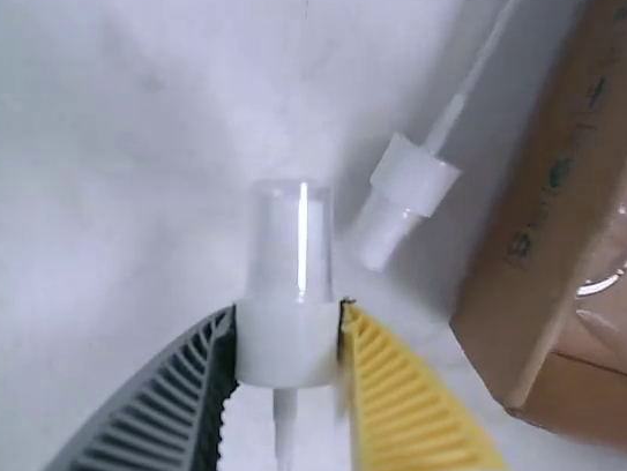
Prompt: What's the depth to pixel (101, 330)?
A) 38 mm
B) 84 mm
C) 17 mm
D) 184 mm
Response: D

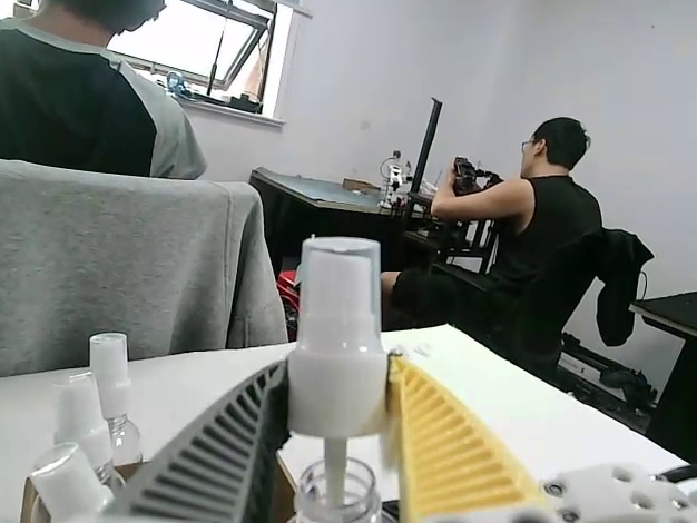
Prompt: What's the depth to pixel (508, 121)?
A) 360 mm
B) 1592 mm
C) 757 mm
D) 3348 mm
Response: D

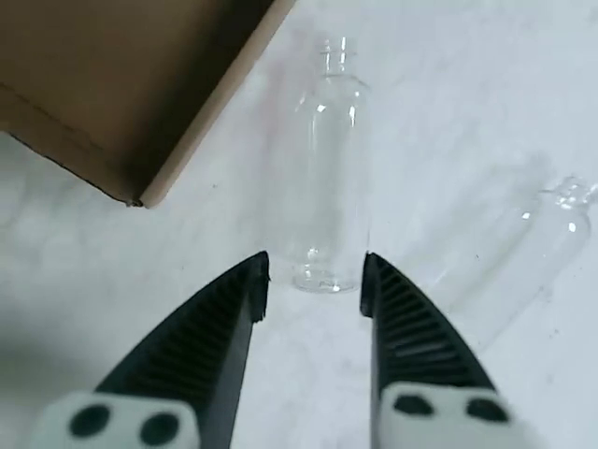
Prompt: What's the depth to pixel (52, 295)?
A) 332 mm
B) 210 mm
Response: B

